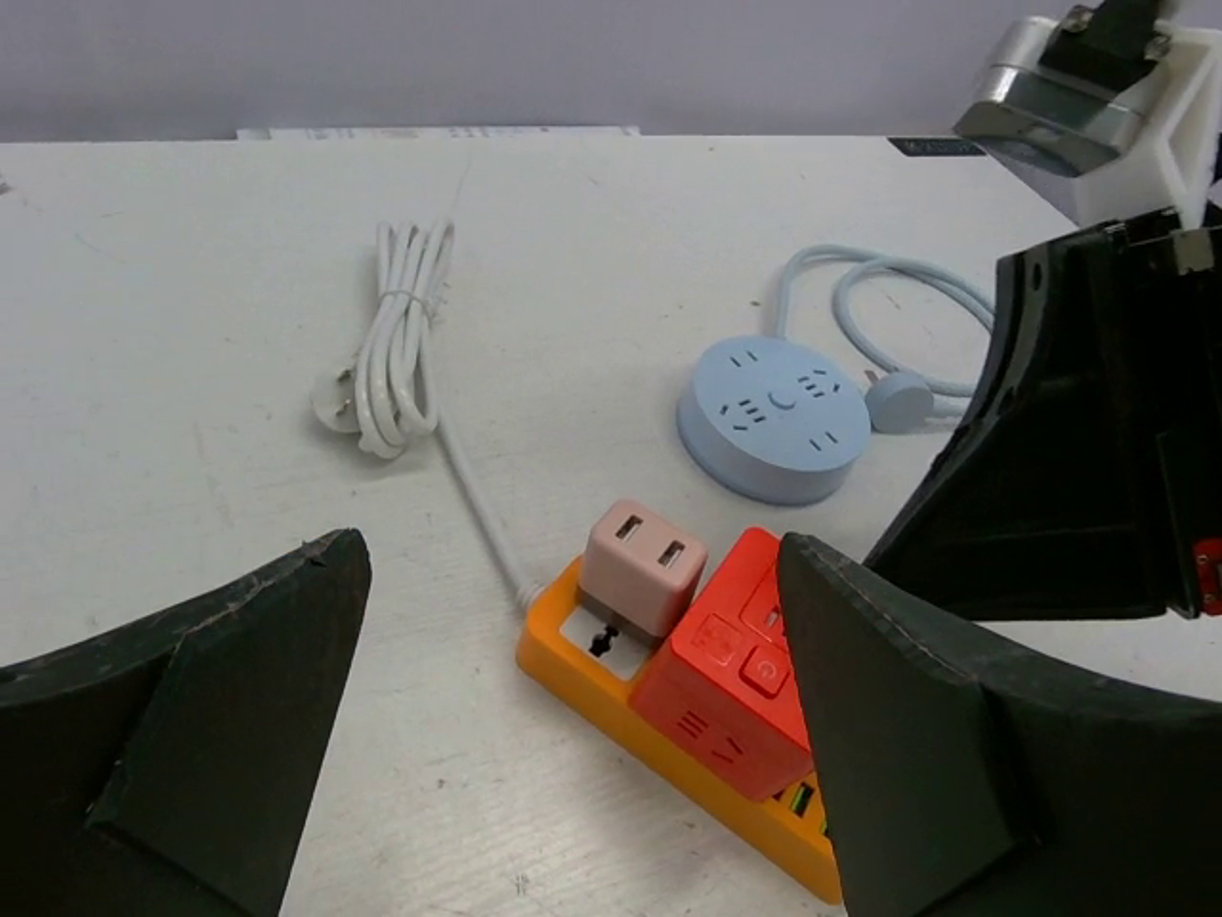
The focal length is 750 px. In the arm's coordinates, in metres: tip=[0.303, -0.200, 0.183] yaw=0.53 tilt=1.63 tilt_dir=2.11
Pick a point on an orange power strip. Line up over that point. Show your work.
Orange power strip: at (783, 826)
Spot straight below the gripper: (483, 820)
Gap right in the picture ≈ 0.102 m
Gap up in the picture ≈ -0.003 m
Picture right, in the arm's axes = (cos(yaw), sin(yaw)) = (cos(0.53), sin(0.53)) = (0.863, 0.506)
Picture up, in the arm's axes = (-sin(yaw), cos(yaw)) = (-0.506, 0.863)
Move = gap right * picture right + gap up * picture up = 0.102 * (0.863, 0.506) + (-0.003) * (-0.506, 0.863) = (0.090, 0.049) m
Target = tip + move = (0.303, -0.200) + (0.090, 0.049) = (0.393, -0.151) m
Length of the move = sqrt(0.090^2 + 0.049^2) = 0.102 m
Already lined up (within 0.02 m)? 0.102 >= 0.02, so no
